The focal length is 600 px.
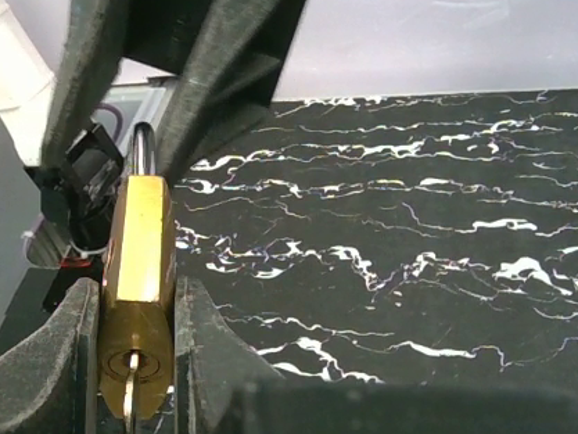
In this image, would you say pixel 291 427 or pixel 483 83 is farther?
pixel 483 83

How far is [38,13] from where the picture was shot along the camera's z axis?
0.800 meters

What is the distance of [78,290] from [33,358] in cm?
4.0

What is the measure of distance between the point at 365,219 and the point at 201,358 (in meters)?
0.541

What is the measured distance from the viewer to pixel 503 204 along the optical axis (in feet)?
2.021

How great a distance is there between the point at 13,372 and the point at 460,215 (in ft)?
1.868

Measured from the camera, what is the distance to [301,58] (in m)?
0.794

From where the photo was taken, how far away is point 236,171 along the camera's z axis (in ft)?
2.306

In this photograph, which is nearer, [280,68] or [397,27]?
[280,68]

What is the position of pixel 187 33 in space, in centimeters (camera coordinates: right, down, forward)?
(-3.9, -7.0, 22.7)

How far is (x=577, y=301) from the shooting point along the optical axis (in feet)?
1.752

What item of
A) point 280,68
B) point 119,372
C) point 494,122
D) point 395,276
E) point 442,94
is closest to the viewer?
point 119,372

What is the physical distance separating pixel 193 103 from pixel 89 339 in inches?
3.66

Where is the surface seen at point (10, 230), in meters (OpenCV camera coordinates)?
(-0.339, 0.017, 0.685)

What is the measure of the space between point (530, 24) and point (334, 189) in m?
0.292

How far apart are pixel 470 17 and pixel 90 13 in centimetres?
62.8

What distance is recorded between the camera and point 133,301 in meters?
0.118

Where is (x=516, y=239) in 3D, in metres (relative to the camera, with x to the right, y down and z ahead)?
(0.199, 0.020, 0.586)

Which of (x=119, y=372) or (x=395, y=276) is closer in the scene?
(x=119, y=372)

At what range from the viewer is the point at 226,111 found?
8.67 inches

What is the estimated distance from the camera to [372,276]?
1.884ft

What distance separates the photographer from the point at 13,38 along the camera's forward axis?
1.548 feet

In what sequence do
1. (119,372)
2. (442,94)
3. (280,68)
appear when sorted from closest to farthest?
(119,372), (280,68), (442,94)
